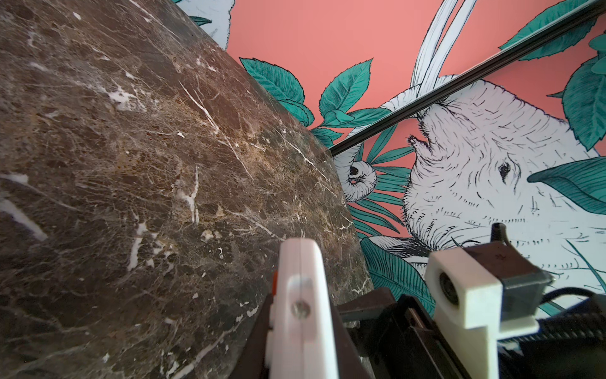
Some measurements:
Operator: What's the camera depth reading for the spot at pixel [275, 132]? (in centimetres) Leave out the unit.
Robot: 50.1
Operator: ok so the spot at pixel [47, 218] and the spot at pixel [466, 93], which one is further away from the camera in this shot
Robot: spot at pixel [466, 93]
Operator: Does the camera see the spot at pixel [425, 235] at a greater distance than the spot at pixel [329, 309]?
Robot: yes
Operator: Tell me the distance between the camera and the spot at pixel [120, 177]. (in centimetres) Leave out the unit.
Robot: 19.2
Operator: Can you tell how far the spot at pixel [122, 113] is from the camera? (in centimetres) Leave out the unit.
Robot: 21.5
Operator: Distance between the spot at pixel [329, 309] and the spot at pixel [425, 235] please
(in centimetres) Leave out the unit.
Robot: 77.1
Operator: What's the 3D distance the spot at pixel [120, 177] to the spot at pixel [47, 218]? (in centimetres) Leave out the unit.
Robot: 5.5
